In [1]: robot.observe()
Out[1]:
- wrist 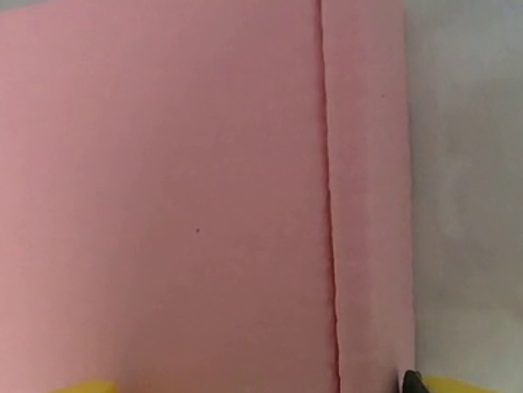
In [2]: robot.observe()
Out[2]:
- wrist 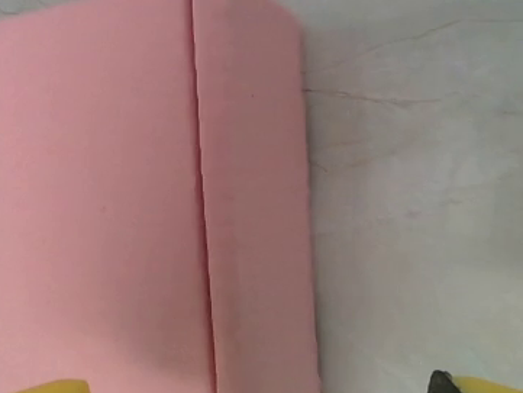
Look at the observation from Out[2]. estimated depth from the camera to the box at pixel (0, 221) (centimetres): 11.6
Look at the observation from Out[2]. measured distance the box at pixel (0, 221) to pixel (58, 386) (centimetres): 4.6
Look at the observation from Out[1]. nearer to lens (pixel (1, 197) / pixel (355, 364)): pixel (355, 364)
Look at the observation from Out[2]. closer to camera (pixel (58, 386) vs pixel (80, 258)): pixel (58, 386)
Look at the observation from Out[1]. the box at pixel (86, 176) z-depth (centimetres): 9.2
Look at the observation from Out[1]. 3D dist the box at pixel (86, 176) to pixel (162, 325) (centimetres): 2.7
